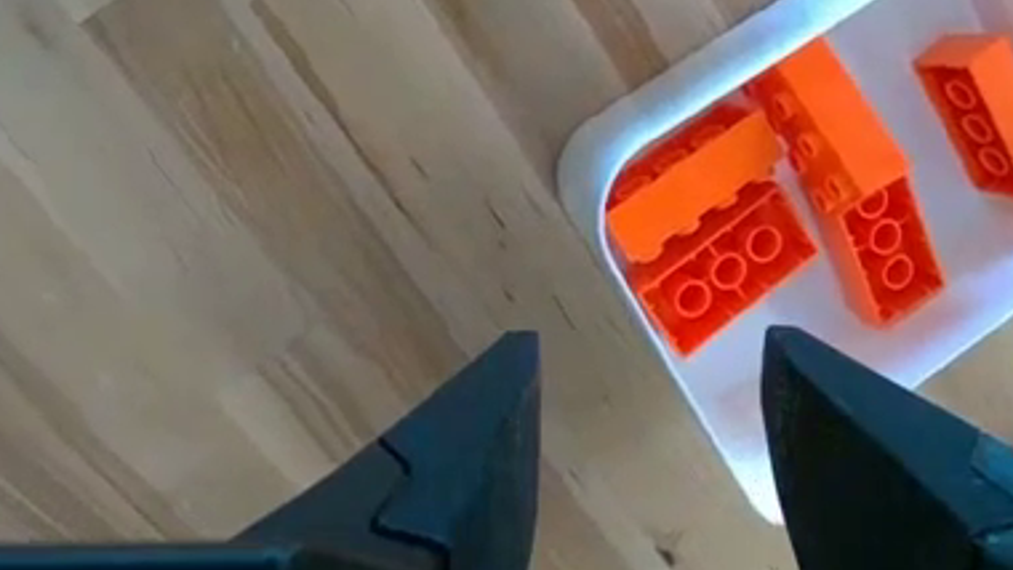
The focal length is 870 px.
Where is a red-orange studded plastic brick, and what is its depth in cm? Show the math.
Position in the image: (843, 150)
Edges: (789, 147), (868, 103)
Size in pixels = sqrt((868 - 789)^2 + (147 - 103)^2) = 90 px
Actual size: about 2.9 cm
Distance from the camera = focal length * actual size / size in pixels = 870 * 2.9 / 90 = 28.0 cm
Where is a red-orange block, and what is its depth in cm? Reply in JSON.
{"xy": [974, 75], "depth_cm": 31.0}
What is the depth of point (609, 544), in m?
0.35
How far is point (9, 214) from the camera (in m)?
0.27
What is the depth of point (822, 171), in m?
0.29
